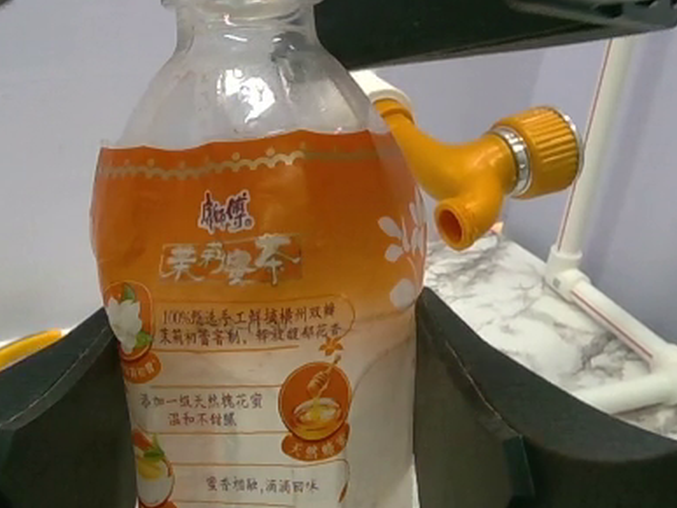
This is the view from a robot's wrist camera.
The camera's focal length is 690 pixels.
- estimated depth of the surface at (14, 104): 53.2 cm.
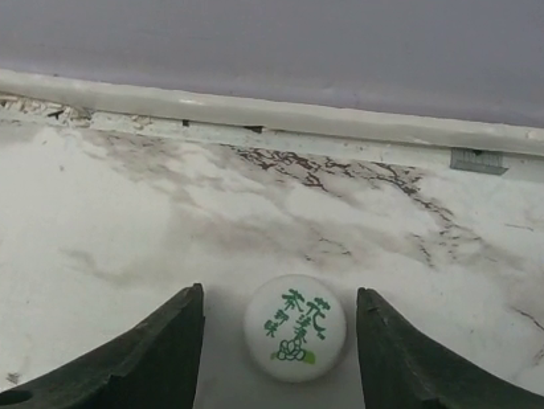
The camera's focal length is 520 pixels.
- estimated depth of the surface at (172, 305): 12.9 cm.
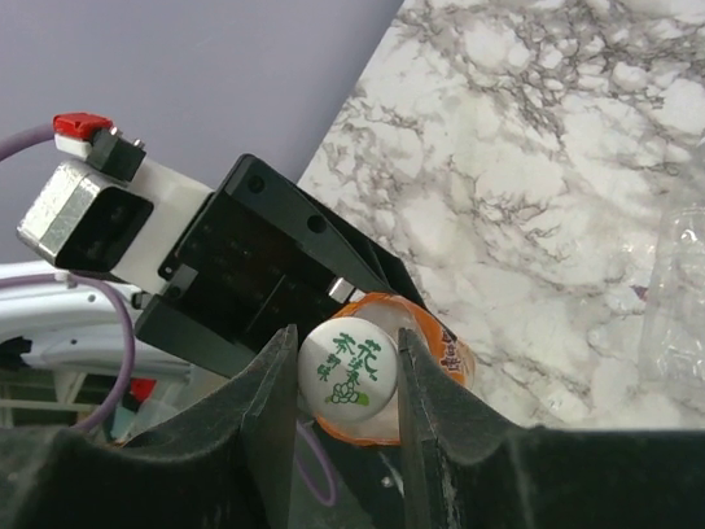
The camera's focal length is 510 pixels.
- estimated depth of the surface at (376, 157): 69.3 cm.
